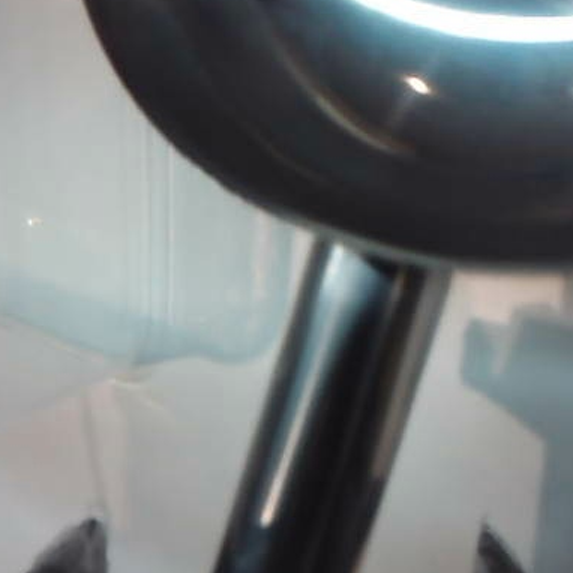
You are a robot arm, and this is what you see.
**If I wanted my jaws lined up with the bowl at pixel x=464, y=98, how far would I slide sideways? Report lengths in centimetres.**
Right: 2.7 cm

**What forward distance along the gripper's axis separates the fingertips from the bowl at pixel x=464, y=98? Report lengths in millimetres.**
Around 57 mm

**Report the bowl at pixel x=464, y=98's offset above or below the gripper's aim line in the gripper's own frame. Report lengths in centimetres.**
Up: 4.6 cm

